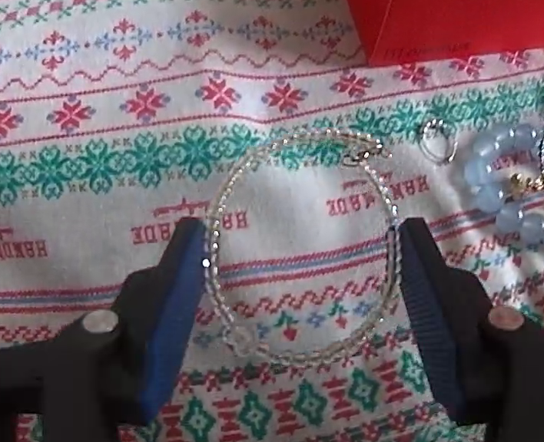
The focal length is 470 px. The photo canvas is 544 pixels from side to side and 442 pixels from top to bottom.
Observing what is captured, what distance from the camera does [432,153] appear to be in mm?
175

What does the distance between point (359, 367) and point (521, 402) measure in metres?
0.091

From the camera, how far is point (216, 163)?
161 mm

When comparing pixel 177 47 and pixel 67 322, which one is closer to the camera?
pixel 67 322

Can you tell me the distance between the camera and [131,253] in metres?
0.153

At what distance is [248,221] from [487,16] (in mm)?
123

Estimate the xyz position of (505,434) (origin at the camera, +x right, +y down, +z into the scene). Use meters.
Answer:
(0.031, 0.032, 0.056)

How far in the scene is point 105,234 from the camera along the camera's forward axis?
0.152 metres

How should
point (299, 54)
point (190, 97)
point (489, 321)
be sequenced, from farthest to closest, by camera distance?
point (299, 54) → point (190, 97) → point (489, 321)

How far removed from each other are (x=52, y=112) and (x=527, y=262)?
0.611 feet

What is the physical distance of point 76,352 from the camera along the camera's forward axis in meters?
0.074

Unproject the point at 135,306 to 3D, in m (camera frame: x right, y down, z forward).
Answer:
(-0.026, 0.017, 0.088)

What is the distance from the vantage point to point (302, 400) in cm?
14.5

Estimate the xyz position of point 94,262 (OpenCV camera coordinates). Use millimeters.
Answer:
(-59, 16, 151)

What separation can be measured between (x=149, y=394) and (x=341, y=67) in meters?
0.155

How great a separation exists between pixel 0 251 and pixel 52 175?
0.034 meters

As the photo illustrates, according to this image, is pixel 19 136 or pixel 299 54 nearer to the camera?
pixel 19 136

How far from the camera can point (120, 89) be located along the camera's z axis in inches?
6.51

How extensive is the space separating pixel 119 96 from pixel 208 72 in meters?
0.035

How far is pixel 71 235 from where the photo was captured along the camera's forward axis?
0.491ft

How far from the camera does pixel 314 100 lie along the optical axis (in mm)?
179

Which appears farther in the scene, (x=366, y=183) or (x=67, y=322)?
(x=366, y=183)

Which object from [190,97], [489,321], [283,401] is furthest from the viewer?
[190,97]
